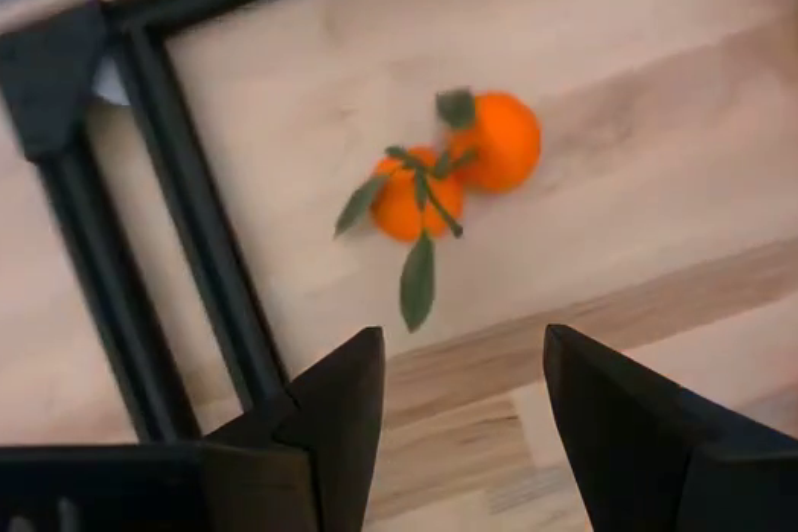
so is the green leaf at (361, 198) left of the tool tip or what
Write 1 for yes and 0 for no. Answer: 1
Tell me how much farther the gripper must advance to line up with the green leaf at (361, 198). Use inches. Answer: The gripper's remaining advance to be level with the green leaf at (361, 198) is 5.1 inches.
